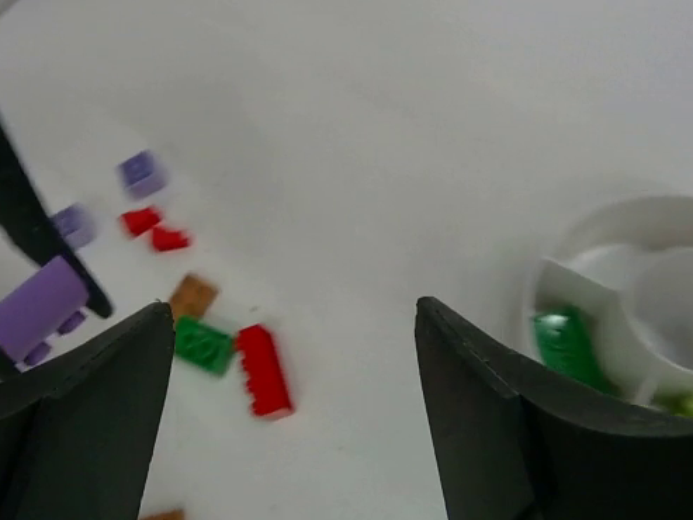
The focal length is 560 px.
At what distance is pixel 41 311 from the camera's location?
18.0 centimetres

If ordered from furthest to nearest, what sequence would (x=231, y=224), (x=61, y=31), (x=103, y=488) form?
(x=61, y=31) > (x=231, y=224) > (x=103, y=488)

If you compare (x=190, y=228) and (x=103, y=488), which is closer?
(x=103, y=488)

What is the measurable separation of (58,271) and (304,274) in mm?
265

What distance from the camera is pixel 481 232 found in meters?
0.43

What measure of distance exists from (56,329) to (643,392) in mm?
273

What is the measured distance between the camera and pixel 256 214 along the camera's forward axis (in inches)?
18.51

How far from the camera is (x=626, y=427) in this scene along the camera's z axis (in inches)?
2.57

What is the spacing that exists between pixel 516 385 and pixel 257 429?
0.34 metres

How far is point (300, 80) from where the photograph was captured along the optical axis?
0.51m

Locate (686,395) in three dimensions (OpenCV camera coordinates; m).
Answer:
(0.170, 0.068, 0.289)

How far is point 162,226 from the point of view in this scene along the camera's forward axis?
485 mm

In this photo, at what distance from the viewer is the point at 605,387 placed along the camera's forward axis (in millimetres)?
330

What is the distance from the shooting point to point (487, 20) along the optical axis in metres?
0.50

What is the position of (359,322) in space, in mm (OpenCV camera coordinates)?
(9, 46, 419)

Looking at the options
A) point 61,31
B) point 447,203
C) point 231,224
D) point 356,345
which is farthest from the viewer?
point 61,31

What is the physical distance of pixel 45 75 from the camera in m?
0.59

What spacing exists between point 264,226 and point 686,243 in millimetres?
299

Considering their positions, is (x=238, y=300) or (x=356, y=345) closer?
(x=356, y=345)

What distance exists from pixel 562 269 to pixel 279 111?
0.30m

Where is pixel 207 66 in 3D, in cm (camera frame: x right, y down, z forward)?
(-14.0, -19.5, 54.5)

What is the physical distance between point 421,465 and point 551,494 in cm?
32.8

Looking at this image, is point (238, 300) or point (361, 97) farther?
point (361, 97)
